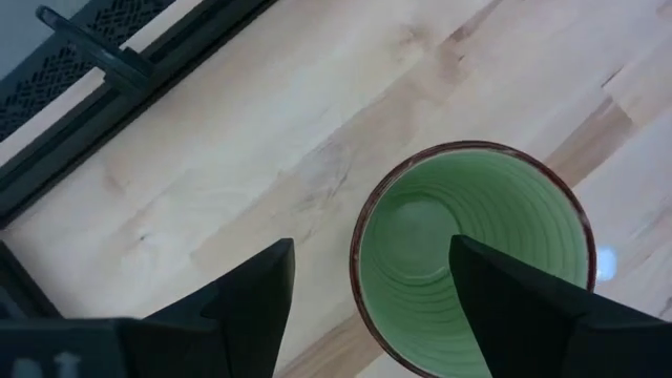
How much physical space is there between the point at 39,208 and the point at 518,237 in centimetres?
29.5

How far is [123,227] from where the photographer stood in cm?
22.8

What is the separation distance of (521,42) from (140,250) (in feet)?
0.973

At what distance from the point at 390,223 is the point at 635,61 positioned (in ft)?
0.668

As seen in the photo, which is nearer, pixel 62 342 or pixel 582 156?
pixel 62 342

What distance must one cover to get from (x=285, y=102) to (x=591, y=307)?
206mm

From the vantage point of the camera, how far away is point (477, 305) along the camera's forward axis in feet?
0.290

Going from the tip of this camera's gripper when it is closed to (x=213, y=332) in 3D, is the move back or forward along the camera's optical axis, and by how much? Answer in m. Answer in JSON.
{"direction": "back", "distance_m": 0.055}

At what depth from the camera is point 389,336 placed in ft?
0.392

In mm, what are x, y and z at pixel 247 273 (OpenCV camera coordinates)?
(-21, 19, 78)

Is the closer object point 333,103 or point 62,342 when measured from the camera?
point 62,342

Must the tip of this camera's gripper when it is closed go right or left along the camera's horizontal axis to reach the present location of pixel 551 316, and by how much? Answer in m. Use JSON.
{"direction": "right", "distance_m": 0.029}

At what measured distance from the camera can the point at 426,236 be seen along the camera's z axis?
0.224 metres

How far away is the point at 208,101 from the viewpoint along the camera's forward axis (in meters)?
0.232

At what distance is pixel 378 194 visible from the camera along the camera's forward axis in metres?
0.123

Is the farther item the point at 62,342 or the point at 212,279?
the point at 212,279

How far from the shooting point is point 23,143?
215 millimetres

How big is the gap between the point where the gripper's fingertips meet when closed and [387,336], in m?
0.033

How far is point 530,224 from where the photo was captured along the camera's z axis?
0.468ft

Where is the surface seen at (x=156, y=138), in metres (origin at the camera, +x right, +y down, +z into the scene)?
(-0.125, -0.037, 0.230)

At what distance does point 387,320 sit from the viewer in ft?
0.441

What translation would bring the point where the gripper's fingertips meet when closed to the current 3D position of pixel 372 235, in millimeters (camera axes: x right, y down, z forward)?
(11, 9, 112)

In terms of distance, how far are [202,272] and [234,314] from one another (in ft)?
0.601

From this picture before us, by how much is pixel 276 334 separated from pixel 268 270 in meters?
0.019

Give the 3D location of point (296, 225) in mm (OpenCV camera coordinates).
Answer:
(-29, 22, 228)
